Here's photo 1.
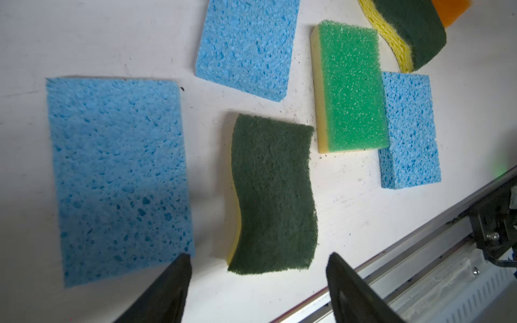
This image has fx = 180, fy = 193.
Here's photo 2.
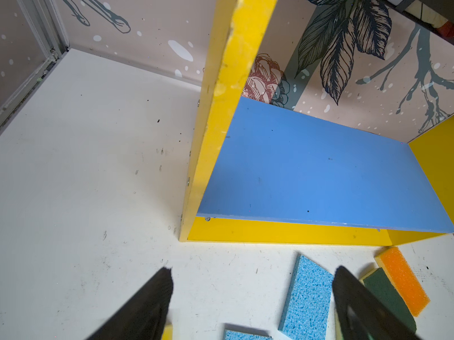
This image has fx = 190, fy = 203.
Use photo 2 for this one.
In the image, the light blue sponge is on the right.
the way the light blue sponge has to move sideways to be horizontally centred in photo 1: right.
